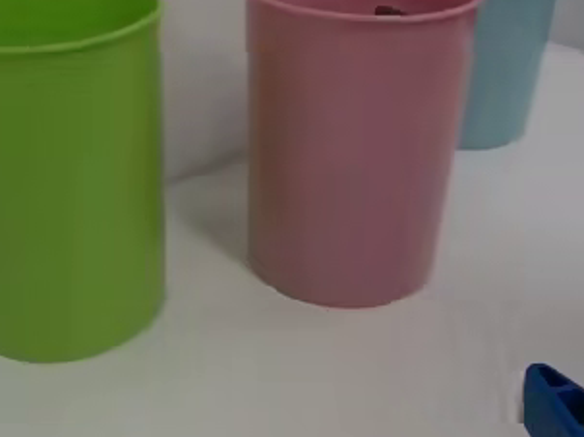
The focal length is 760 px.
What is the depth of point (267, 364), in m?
0.517
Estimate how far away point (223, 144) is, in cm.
75.6
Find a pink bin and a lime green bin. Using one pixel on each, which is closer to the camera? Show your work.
Pink bin: pixel (356, 101), depth ≈ 48.3 cm
Lime green bin: pixel (43, 126), depth ≈ 43.0 cm
Comparison: 43.0 < 48.3
Answer: lime green bin
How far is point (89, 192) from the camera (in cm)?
46.2
